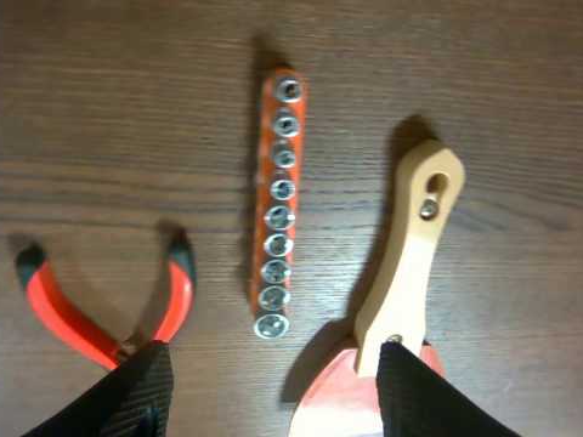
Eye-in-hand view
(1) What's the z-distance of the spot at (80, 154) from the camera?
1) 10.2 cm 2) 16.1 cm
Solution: 2)
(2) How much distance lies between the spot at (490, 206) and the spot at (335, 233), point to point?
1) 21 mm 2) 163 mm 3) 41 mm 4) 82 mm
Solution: 4)
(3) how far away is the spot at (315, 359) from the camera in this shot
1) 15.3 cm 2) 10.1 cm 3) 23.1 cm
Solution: 3)
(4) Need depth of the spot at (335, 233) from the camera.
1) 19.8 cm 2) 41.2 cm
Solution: 1)
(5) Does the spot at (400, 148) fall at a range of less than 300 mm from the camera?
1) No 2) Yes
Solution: 2)
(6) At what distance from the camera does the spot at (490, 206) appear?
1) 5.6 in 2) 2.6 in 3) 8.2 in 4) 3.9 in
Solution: 3)
